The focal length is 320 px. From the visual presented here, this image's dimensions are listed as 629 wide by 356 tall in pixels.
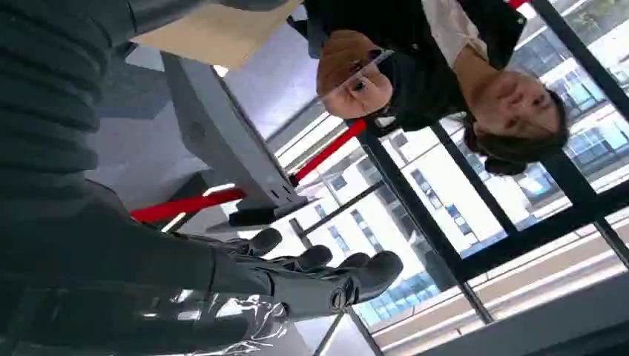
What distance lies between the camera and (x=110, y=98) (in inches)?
66.54

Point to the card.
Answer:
(359, 72)
